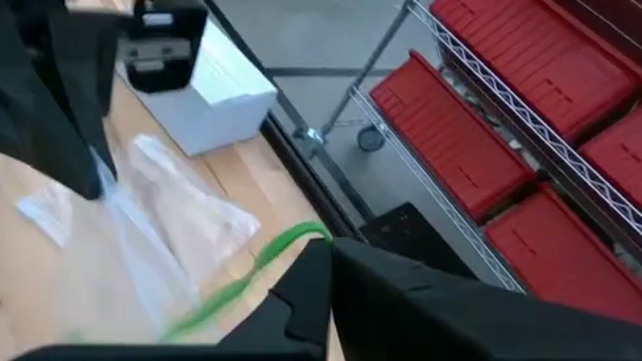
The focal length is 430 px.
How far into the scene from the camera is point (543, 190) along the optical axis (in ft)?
4.049

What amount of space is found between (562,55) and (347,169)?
3.011 ft

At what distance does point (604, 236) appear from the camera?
114.5cm

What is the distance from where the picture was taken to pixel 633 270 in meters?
1.085

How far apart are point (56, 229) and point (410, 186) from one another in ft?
5.788

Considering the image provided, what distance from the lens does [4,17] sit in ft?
0.492

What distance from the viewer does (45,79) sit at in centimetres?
17.2

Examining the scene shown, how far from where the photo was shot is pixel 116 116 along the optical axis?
17.66 inches

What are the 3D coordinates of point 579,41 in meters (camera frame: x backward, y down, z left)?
(-1.108, -0.345, -0.636)

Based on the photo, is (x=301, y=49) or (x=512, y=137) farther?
(x=301, y=49)

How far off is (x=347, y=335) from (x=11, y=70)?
154 millimetres

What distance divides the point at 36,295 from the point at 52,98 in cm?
21.8

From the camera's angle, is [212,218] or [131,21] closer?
[131,21]

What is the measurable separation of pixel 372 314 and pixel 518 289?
4.150 feet

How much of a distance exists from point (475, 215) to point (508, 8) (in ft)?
1.910

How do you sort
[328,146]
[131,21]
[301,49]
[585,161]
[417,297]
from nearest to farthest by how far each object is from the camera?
[417,297]
[131,21]
[585,161]
[328,146]
[301,49]

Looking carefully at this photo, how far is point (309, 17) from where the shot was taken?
8.951 feet

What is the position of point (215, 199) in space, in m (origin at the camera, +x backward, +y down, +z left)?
(-0.437, 0.020, 0.111)

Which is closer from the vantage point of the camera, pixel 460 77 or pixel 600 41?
pixel 600 41

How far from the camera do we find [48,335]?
0.286m

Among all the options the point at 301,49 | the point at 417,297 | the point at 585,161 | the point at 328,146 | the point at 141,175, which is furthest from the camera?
the point at 301,49

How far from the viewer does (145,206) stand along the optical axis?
1.291ft

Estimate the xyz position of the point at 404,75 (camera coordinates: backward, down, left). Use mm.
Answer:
(-1450, -349, -272)
